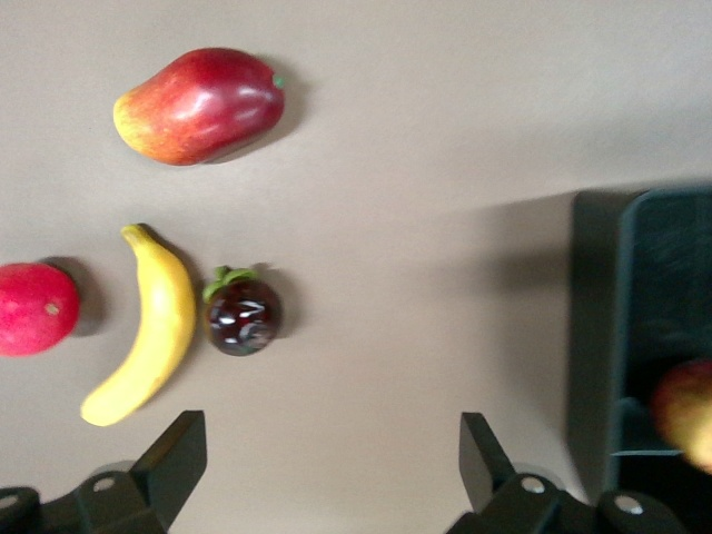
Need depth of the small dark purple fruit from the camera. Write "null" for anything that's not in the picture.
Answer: It's 31.5 cm away.
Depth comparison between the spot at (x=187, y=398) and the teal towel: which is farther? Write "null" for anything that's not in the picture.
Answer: null
